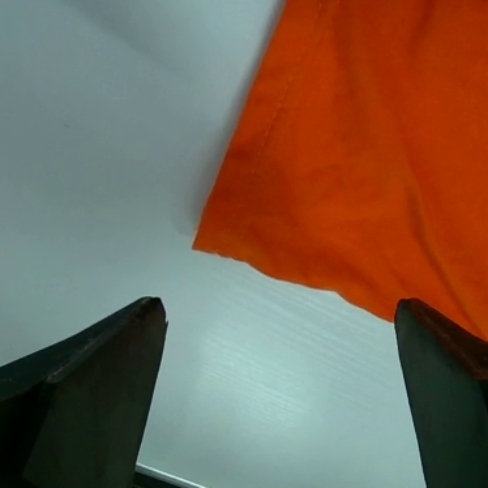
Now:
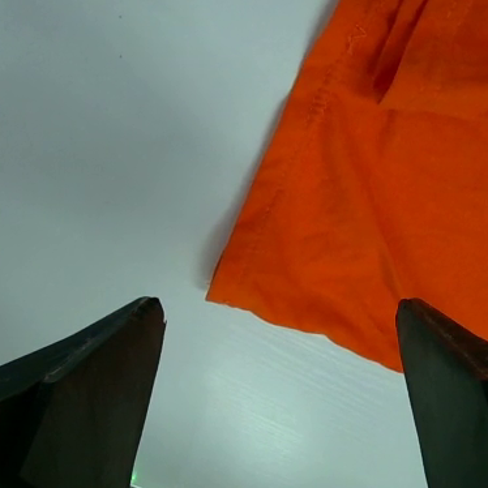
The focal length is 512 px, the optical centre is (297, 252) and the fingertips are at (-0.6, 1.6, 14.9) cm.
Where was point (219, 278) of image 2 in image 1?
[209, 221]
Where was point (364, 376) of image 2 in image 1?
[380, 340]
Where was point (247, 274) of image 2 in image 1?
[241, 216]
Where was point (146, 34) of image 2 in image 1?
out of view
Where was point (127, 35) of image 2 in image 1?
out of view
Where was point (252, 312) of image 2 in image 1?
[248, 263]
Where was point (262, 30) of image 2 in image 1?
out of view
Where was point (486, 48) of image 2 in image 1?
out of view
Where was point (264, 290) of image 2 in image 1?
[262, 236]
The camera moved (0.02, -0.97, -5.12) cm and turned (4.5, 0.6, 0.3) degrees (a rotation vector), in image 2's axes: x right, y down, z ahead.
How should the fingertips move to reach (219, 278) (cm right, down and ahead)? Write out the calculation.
Same point in image 1: (209, 221)
Lens distortion: small, but the point shifts too little to triangulate reliably
Estimated depth ≈ 27.0 cm
Right of the camera = (x − centre x) × depth ÷ focal length = (219 − 297) × 27.0 ÷ 512 = -4.1 cm
Down from the camera = (y − centre y) × depth ÷ focal length = (278 − 252) × 27.0 ÷ 512 = 1.4 cm
Offset = (right, down, depth) − fingertips = (-4.1, 1.4, 27.0) − (-0.6, 1.6, 14.9) = (-3.5, -0.2, 12.1) cm
Is that point where the fingertips would close? no
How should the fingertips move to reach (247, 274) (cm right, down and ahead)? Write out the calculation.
Same point in image 1: (241, 216)
Lens distortion: small
With the camera's turn undone = (241, 216) rotated by (-4.5, -0.6, -0.3) degrees = (236, 257)
Shift in y = 257 − 274 = -17 px
Pixels from centre = 257 − 252 = 5 px
Depth = (focal length × move down − pixels from centre × move ahead) ÷ shift = (512 × (-0.97) − 5 × (-5.12)) ÷ (-17) = (-496.64 − (-25.6)) ÷ (-17) = -471.04 ÷ (-17) = 27.7 cm
Right of the camera = (x − centre x) × depth ÷ focal length = (247 − 297) × 27.7 ÷ 512 = -2.7 cm
Down from the camera = (y − centre y) × depth ÷ focal length = (274 − 252) × 27.7 ÷ 512 = 1.2 cm
Offset = (right, down, depth) − fingertips = (-2.7, 1.2, 27.7) − (-0.6, 1.6, 14.9) = (-2.1, -0.4, 12.8) cm
Is that point where the fingertips would close? no
